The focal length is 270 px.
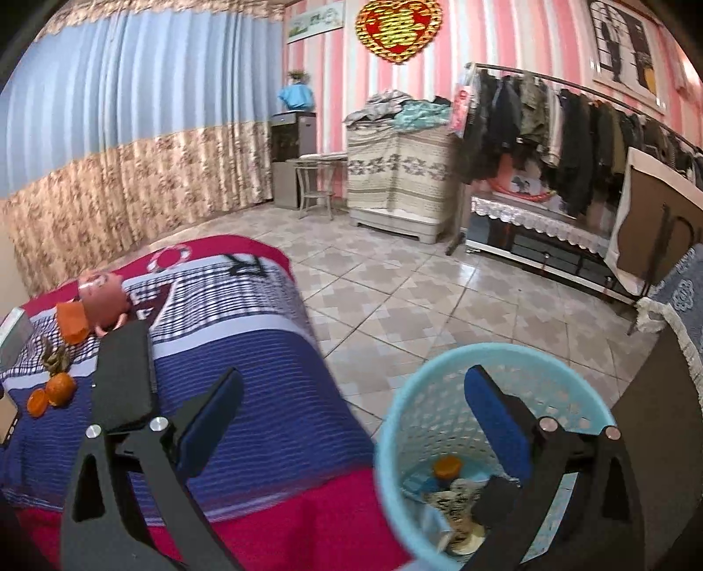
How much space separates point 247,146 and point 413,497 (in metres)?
2.94

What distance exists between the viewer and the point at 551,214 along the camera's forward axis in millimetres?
1427

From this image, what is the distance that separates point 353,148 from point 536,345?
1752 millimetres

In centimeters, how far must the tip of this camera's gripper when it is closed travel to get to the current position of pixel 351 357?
82.5

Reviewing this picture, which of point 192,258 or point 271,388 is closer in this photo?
point 271,388

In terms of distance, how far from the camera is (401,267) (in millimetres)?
1539

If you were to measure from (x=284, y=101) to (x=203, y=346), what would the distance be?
2.79 m

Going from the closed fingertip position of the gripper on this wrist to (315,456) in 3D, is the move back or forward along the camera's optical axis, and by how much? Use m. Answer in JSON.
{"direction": "forward", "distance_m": 0.036}

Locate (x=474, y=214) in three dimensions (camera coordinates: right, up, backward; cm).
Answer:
(82.4, 49.8, -164.8)

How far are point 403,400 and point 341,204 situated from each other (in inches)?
97.28

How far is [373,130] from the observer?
1663 millimetres

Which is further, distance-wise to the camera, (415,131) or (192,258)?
(415,131)

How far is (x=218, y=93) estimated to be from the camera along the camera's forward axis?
6.063ft

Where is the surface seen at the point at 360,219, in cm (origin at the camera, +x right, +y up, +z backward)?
(6.5, 53.8, -207.0)

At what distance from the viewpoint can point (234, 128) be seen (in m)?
2.15

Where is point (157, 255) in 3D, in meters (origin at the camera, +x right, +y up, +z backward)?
(-0.351, 0.059, -0.391)

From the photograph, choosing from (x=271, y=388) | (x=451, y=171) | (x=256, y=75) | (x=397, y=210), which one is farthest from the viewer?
(x=256, y=75)

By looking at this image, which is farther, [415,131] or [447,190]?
[447,190]

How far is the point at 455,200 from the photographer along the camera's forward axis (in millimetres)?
1876

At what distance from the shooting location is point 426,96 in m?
1.74

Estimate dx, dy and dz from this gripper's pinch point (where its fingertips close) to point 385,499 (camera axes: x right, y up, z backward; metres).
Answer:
(0.021, -0.102, -0.008)

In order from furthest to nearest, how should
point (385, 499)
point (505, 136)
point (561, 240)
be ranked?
point (561, 240) → point (505, 136) → point (385, 499)

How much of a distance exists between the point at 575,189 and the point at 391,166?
4.021 feet

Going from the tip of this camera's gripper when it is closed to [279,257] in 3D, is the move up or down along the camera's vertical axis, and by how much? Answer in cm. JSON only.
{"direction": "up", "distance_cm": 9.5}

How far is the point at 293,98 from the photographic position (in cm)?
214.6

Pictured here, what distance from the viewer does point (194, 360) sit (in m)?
0.23

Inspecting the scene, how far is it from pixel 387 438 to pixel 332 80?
2.87 meters
